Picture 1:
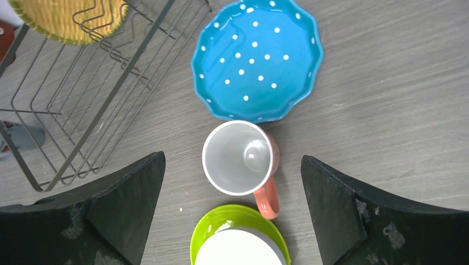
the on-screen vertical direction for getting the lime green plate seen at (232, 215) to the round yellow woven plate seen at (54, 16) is up
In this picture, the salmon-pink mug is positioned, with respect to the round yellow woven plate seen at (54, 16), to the right.
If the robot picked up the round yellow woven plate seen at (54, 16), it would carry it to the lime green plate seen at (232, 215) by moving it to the right in the frame.
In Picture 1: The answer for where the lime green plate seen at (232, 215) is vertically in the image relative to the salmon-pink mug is down.
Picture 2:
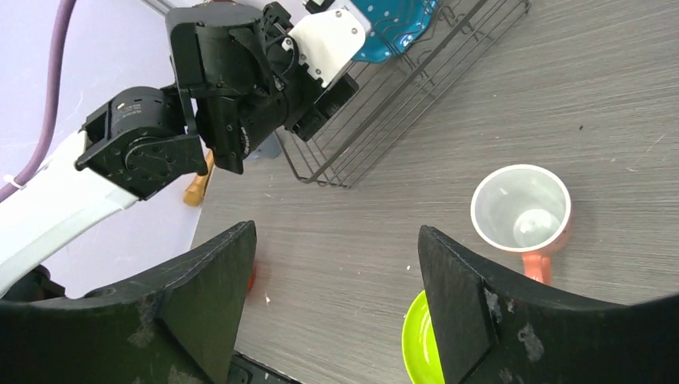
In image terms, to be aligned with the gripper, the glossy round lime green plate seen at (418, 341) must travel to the left.
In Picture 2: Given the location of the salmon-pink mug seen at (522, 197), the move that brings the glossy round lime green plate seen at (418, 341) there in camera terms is 98 mm right, 175 mm up and 54 mm back.
